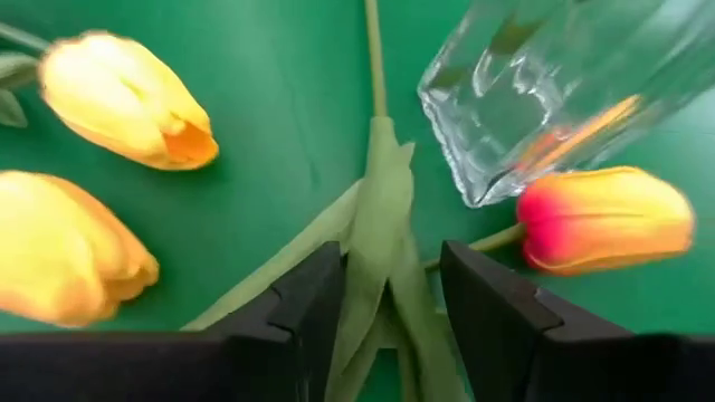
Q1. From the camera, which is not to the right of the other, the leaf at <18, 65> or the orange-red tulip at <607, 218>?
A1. the leaf

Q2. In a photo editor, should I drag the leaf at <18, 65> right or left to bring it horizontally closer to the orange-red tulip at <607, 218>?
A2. right

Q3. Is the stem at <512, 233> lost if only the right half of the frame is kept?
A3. no

